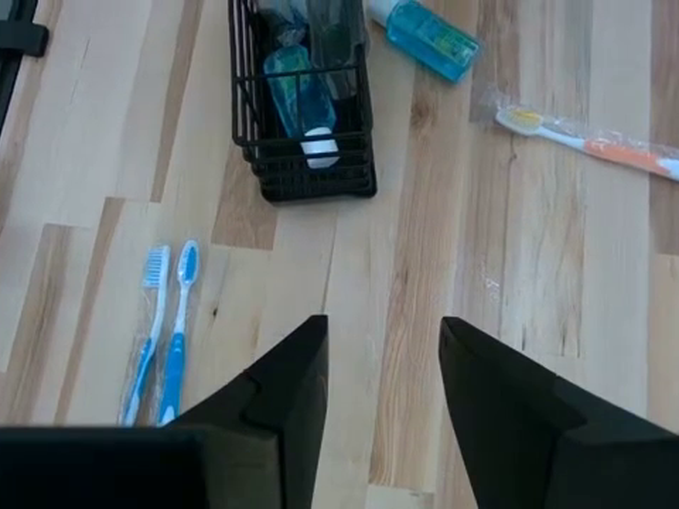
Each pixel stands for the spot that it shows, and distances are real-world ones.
The straight-line distance between the spot at (494, 259) and the spot at (160, 51) is 307 mm.
From where the picture was taken, the spot at (160, 51) is about 368 mm away.
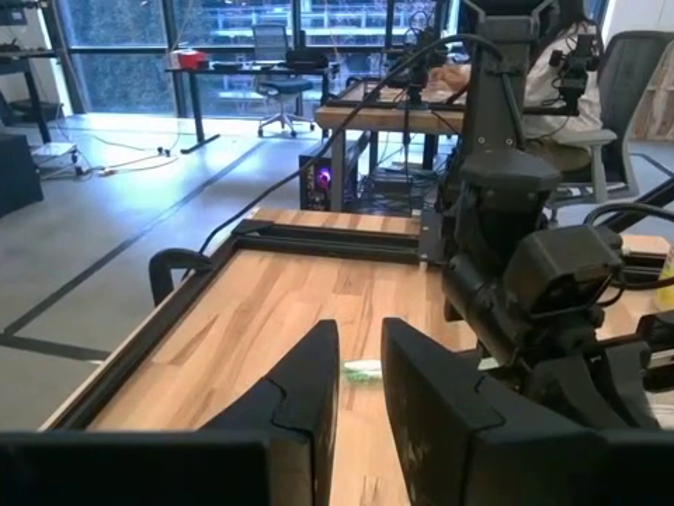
The straight-line distance between the spot at (106, 378) and the spot at (226, 107) is 5063 mm.
From where the picture was taken, the spot at (106, 378) is about 473 mm away.
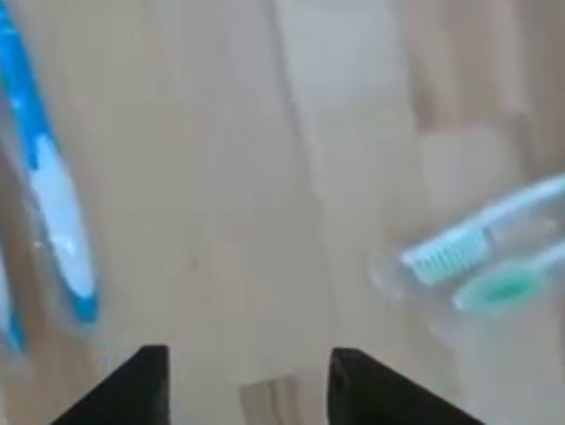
The straight-line distance between the spot at (372, 230) and the spot at (168, 20) is 110 mm.
From where the picture was taken, the spot at (168, 20) is about 259 mm away.
